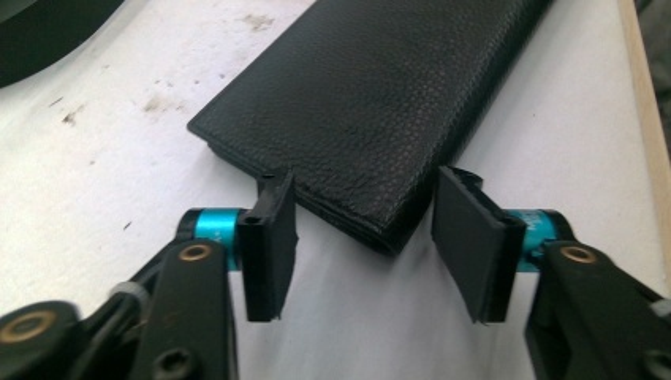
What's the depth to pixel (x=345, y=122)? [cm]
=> 12.4 cm.
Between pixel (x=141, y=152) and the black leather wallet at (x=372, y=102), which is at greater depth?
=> Pixel (x=141, y=152) is the more distant one.
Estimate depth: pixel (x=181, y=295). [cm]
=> Approximately 6.0 cm.
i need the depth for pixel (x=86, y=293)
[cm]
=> 12.8 cm, roughly.
